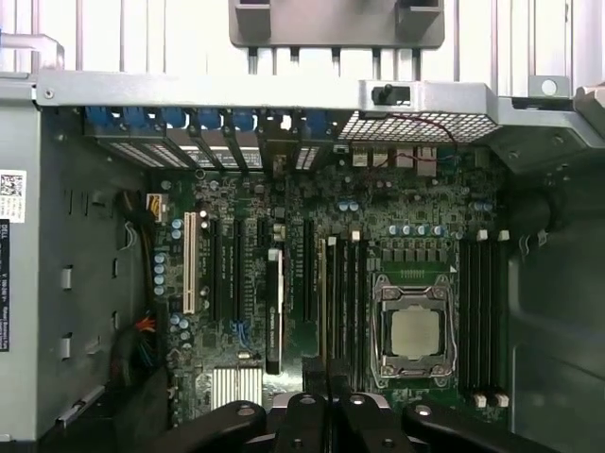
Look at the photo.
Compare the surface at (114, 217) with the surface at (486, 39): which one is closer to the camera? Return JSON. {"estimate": "surface at (114, 217)"}
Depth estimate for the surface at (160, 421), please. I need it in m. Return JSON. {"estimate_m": 0.286}
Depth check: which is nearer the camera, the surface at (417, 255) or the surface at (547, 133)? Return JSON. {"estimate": "surface at (547, 133)"}
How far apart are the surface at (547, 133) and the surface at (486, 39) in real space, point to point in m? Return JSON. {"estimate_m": 0.185}
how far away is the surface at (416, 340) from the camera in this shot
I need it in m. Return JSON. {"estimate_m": 0.333}
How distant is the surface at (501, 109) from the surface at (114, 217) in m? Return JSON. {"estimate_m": 0.259}
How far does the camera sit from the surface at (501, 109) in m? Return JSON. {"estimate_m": 0.208}
